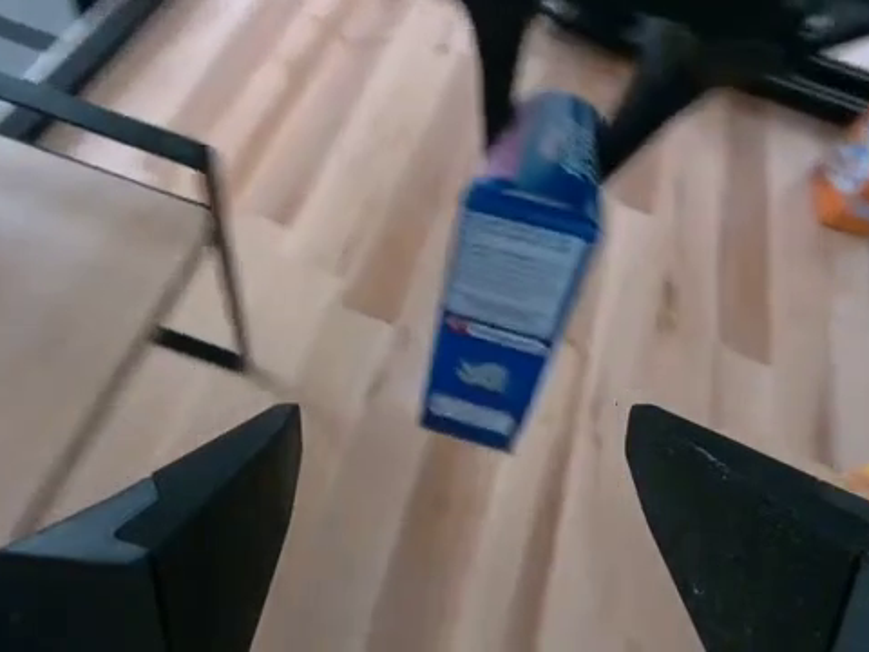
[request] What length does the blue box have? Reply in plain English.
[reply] The overall length of the blue box works out to 14 cm.
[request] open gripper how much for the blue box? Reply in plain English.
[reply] To grasp the blue box, the gripper must open about 4 cm.
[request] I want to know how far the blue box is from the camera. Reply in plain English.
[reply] From the viewpoint of this photo, the blue box is 17 cm away.
